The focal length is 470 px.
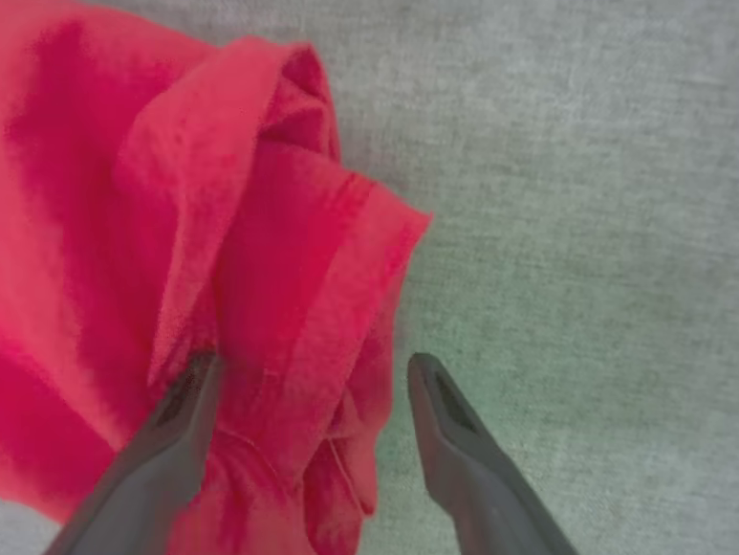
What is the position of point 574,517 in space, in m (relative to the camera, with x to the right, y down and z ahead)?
(0.050, 0.060, 0.123)

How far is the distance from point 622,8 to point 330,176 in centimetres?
7.0

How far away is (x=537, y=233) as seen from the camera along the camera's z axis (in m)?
0.109

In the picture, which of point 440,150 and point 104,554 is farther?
point 440,150

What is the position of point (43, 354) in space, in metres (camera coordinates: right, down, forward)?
(-0.069, 0.016, 0.091)

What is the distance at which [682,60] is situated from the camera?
104mm

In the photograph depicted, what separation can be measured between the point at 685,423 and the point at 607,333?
3.0 centimetres

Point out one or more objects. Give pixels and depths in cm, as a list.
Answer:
- garment (270, 255): 9.3 cm

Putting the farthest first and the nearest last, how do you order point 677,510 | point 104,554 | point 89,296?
point 677,510 → point 89,296 → point 104,554

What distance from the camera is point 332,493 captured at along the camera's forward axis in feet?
0.358

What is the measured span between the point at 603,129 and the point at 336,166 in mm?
59

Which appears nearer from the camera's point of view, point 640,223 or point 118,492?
point 118,492

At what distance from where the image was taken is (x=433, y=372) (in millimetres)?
97

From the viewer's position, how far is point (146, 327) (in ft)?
0.316

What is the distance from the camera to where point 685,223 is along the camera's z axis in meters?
0.110

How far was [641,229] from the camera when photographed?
0.359ft

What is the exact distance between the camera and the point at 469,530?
7.5 centimetres

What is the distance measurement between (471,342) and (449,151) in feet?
0.143
